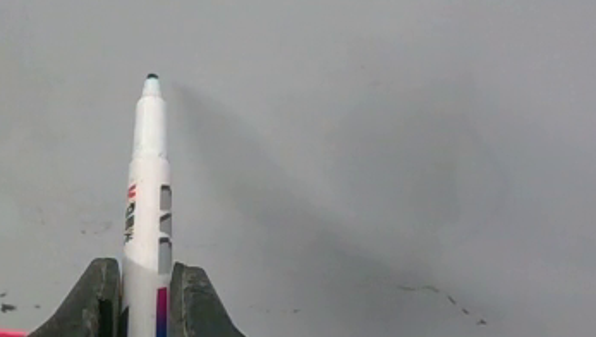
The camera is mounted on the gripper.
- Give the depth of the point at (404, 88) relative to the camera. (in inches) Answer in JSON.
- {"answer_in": 9}
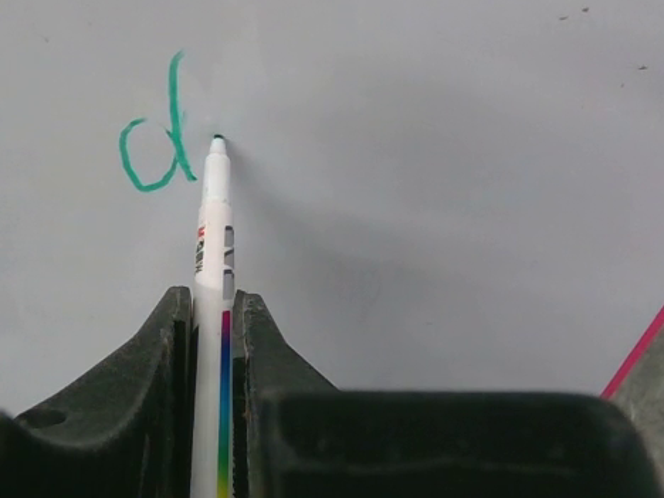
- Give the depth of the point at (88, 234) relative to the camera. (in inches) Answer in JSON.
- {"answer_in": 8}
